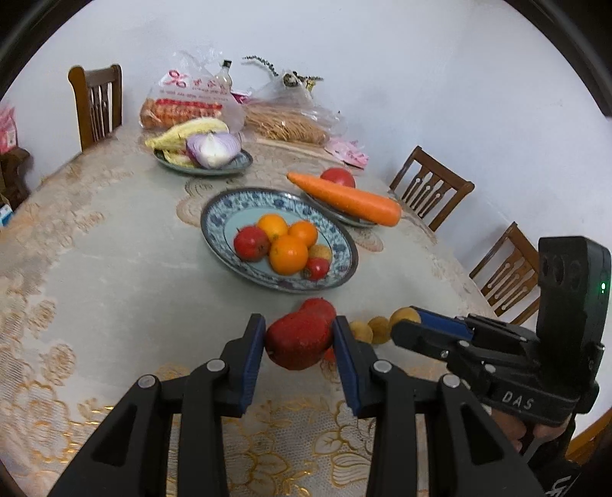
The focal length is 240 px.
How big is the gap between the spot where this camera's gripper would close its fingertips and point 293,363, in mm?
29

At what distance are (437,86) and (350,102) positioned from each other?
2.266ft

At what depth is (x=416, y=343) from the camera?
12.5 centimetres

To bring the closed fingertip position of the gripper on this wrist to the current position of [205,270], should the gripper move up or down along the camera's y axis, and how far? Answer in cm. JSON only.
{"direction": "up", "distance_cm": 2.7}

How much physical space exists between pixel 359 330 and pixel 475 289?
38.8 cm

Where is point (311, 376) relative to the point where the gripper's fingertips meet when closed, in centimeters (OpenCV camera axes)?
(1.1, 4.9, 2.6)

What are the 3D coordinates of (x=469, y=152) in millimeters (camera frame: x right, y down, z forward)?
(989, -622, 958)

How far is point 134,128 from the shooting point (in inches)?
16.05

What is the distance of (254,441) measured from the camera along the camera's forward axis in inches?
4.28

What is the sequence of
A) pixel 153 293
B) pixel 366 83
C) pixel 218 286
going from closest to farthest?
1. pixel 153 293
2. pixel 218 286
3. pixel 366 83

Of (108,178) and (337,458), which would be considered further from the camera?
(108,178)

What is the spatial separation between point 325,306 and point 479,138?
1.43m

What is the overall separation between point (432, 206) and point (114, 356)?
4.120 feet

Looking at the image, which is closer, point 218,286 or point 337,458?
point 337,458

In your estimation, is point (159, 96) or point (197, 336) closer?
point (197, 336)

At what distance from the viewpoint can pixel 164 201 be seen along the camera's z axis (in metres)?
0.24

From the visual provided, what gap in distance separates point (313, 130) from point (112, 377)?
739 millimetres

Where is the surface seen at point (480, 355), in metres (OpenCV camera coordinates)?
(0.097, 0.049, 0.087)

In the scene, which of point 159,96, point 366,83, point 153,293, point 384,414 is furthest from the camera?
point 366,83

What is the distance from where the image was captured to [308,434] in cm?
12.2

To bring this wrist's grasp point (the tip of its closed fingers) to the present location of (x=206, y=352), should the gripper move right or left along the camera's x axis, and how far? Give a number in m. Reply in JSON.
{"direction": "left", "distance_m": 0.061}

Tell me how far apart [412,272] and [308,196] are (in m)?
0.20

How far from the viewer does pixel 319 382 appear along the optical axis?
0.508 feet

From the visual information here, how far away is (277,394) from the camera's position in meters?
0.14

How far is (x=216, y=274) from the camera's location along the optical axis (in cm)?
19.7

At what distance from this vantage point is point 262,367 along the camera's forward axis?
149 mm

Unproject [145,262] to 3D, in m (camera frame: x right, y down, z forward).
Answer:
(-0.131, 0.001, 0.175)
